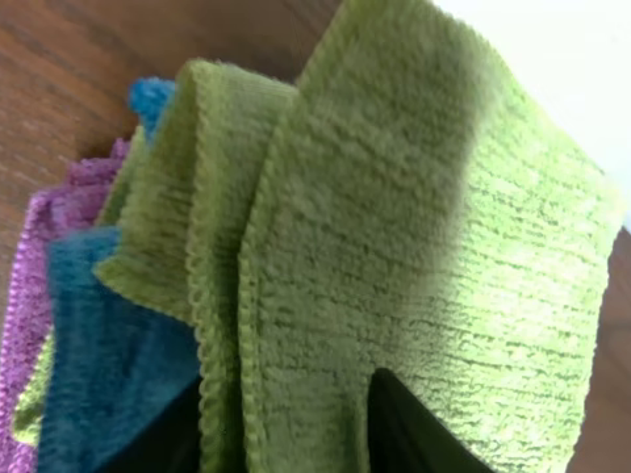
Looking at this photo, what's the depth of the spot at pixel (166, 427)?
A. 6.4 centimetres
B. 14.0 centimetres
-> A
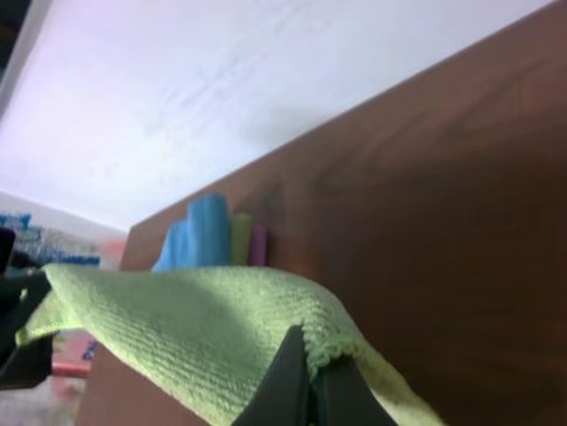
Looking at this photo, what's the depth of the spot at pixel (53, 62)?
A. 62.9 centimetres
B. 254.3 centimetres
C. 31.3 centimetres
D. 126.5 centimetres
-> A
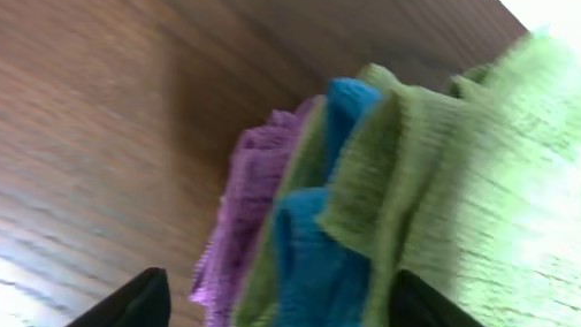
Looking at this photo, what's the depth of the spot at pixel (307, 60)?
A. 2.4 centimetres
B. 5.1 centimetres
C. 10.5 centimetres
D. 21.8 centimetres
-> D
